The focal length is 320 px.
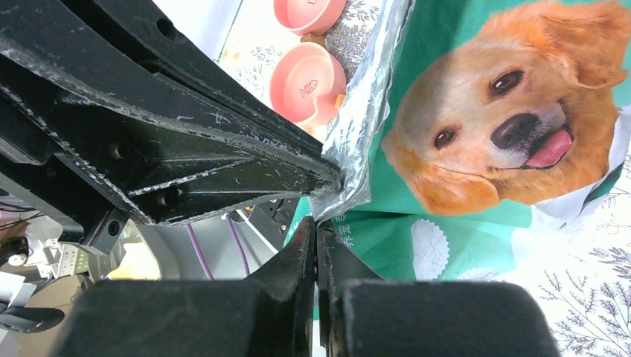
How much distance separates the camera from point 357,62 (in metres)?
0.496

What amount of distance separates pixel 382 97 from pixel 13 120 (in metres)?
0.109

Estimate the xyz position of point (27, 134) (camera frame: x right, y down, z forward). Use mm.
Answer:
(-80, -13, 88)

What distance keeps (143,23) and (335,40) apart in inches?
18.29

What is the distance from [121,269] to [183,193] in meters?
0.767

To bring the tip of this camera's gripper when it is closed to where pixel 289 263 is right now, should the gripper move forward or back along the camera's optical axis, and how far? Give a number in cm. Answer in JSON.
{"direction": "back", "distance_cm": 6.2}

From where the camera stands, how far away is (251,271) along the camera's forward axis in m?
0.609

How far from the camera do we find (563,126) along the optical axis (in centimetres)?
16.8

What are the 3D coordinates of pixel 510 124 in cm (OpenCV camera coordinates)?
(10.0, -3.0, 16.7)

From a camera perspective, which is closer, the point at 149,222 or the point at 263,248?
the point at 149,222

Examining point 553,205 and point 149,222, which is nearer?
point 149,222

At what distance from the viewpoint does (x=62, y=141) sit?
0.093 meters

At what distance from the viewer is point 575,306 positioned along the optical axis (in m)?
0.337

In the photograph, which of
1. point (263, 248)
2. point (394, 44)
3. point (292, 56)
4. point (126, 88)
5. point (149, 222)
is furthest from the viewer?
point (263, 248)

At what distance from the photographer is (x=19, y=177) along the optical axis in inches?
3.87

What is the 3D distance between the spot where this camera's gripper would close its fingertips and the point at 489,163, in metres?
0.101

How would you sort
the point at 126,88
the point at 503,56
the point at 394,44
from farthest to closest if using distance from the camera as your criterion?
the point at 503,56
the point at 394,44
the point at 126,88

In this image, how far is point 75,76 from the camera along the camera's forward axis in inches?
3.16

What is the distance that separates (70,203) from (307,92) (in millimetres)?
434

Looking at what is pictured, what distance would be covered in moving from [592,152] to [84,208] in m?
0.244

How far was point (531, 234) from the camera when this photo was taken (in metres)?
0.193

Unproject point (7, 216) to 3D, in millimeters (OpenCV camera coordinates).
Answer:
(-623, 69, 637)

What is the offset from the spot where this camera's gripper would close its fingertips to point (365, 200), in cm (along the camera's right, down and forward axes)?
(2.0, -1.1, -1.9)

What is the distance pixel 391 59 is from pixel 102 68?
9.0 cm

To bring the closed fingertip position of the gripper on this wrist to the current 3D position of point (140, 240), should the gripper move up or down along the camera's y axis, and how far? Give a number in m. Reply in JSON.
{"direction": "down", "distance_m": 0.117}

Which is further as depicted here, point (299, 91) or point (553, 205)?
point (299, 91)

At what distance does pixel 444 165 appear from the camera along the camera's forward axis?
0.180m
